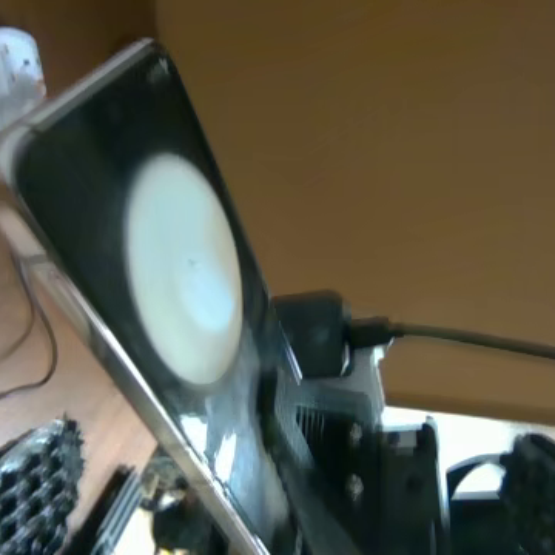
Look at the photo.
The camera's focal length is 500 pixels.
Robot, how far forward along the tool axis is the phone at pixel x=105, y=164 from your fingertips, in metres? Around 0.017 metres forward.
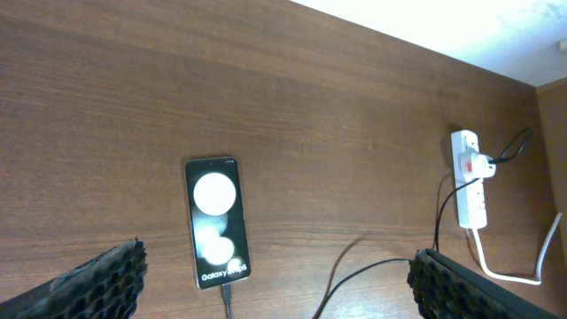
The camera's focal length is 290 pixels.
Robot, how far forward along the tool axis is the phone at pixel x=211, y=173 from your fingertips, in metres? Around 0.271 metres forward.
